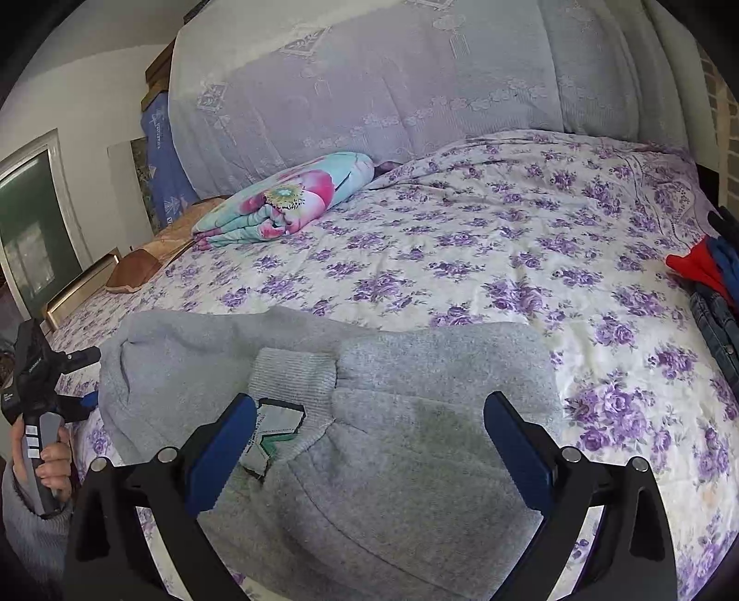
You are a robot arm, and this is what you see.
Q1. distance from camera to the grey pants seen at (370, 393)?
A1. 0.148 m

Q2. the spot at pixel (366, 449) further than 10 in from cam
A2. Nope

